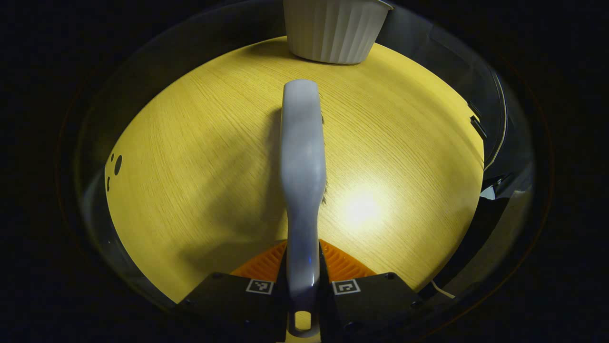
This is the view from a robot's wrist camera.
Question: Which object lies further away from the lens, the point at (x=298, y=94) or the point at (x=276, y=102)?
Options: the point at (x=298, y=94) | the point at (x=276, y=102)
Answer: the point at (x=276, y=102)

Question: So which is further, the point at (x=239, y=128) or the point at (x=292, y=71)?
Options: the point at (x=239, y=128) | the point at (x=292, y=71)
Answer: the point at (x=292, y=71)

Question: How far is the point at (x=294, y=104) from where the picture was taken?
Options: 8 cm | 5 cm | 12 cm | 3 cm
Answer: 12 cm

Question: Could you estimate how far the point at (x=375, y=171) is from the camera?
Options: 12 cm | 17 cm
Answer: 17 cm

